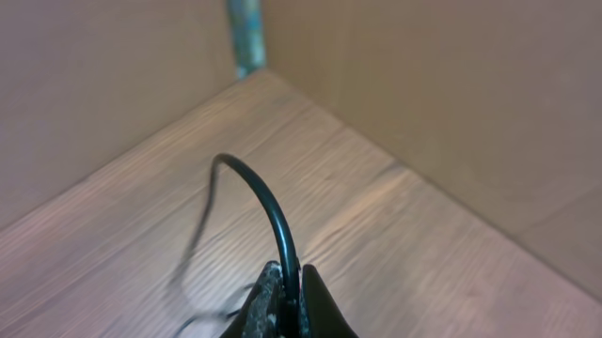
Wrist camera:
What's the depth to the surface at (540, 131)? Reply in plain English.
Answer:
Around 357 mm.
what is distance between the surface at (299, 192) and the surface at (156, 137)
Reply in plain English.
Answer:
approx 311 mm
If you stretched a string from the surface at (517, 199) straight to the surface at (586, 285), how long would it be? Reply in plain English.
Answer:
About 162 mm apart.
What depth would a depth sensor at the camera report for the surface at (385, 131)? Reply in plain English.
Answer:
Its depth is about 556 mm.
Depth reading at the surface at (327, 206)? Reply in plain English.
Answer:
It's about 525 mm away.
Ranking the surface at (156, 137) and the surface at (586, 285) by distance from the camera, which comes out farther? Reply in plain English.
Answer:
The surface at (156, 137) is deeper.
